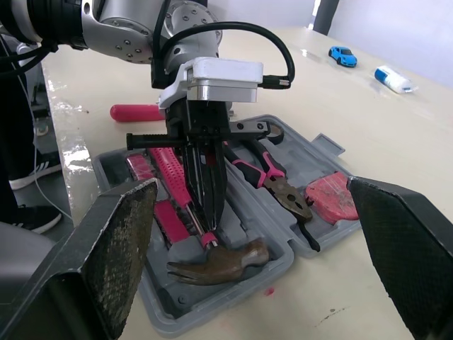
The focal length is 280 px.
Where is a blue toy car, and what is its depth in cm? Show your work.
Pixel: (342, 54)
Endpoints: (329, 55), (356, 58)
Span in the image = sqrt((356 - 329)^2 + (58 - 55)^2) = 27 px
Physical span ≈ 6.8 cm
Distance = focal length * physical span / span in the image = 280 * 6.8 / 27 = 70.5 cm
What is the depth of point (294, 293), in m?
0.21
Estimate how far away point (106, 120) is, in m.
0.38
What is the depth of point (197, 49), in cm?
23.3
